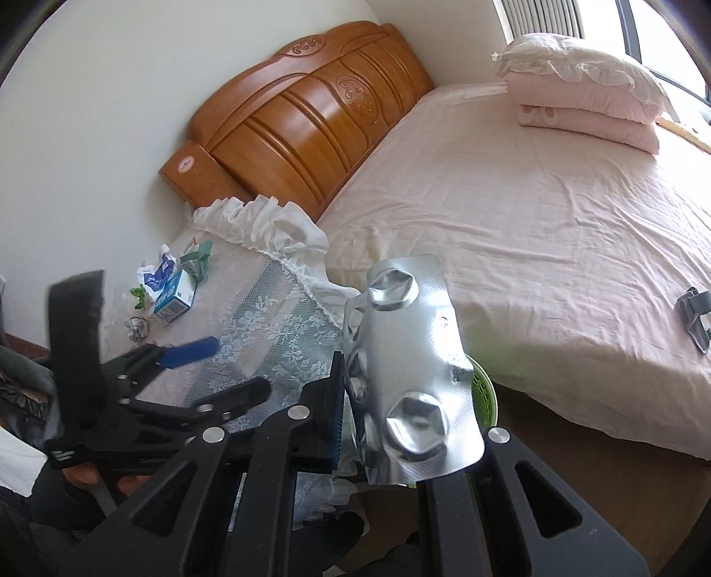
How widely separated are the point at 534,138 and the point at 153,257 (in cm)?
136.3

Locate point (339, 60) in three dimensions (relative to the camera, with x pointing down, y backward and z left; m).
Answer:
(-0.988, -0.856, 0.067)

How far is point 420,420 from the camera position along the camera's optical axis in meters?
0.07

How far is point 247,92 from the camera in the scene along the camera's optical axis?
26.56 inches

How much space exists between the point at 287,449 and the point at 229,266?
0.41m

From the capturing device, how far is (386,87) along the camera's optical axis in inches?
39.85

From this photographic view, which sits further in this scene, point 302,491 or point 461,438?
point 302,491

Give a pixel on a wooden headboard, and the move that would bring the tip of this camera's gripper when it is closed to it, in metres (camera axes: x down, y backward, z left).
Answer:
(302, 120), offset (-0.629, -0.671, 0.183)

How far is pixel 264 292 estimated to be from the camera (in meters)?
0.37

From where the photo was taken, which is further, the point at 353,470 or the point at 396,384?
the point at 353,470

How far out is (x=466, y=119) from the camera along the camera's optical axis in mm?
928

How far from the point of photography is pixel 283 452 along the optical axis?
0.208 ft

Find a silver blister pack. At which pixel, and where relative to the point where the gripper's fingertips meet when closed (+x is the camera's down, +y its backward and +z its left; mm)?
[409,382], offset (-11, 57, -14)

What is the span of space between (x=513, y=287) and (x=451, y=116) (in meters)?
0.92

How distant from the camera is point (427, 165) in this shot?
849mm

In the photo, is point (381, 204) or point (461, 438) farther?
point (381, 204)

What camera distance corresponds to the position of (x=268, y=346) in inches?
14.68

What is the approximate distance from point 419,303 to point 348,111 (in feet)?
3.57

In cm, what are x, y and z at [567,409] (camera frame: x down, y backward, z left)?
(26.8, -44.0, -48.1)
